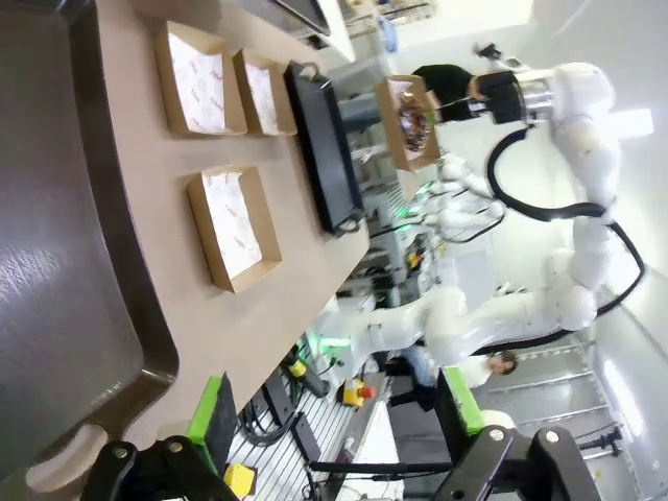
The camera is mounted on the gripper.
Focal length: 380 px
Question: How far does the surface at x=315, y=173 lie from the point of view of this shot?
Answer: 735 mm

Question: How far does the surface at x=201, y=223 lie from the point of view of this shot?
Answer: 405 mm

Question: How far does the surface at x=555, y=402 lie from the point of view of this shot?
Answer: 3558 mm

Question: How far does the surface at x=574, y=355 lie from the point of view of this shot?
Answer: 3906 mm

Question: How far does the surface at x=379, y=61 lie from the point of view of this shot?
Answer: 3440 mm

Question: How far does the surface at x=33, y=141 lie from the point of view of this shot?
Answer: 219 mm

